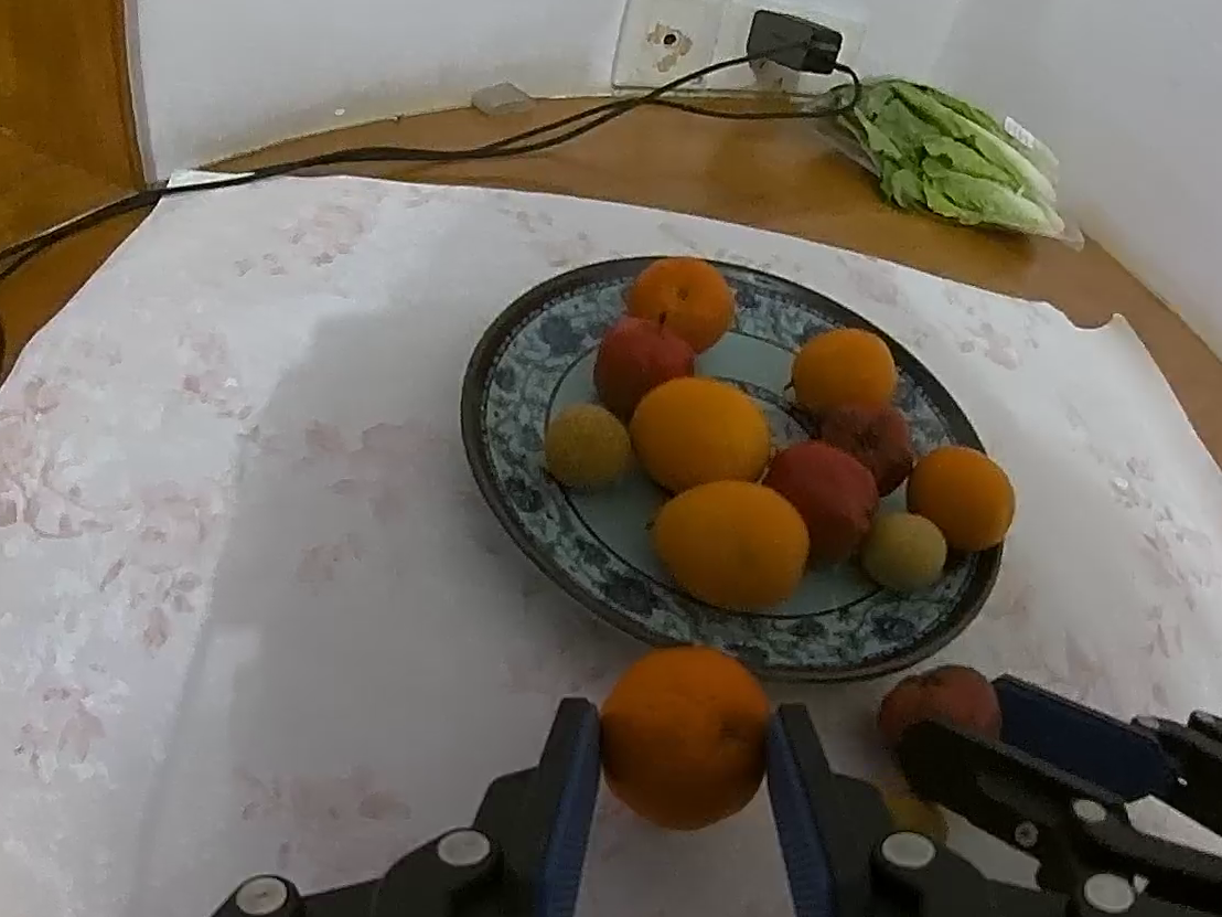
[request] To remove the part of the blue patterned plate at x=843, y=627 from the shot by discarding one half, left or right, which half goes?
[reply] Right
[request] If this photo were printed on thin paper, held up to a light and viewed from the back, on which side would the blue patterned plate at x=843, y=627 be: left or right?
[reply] Left
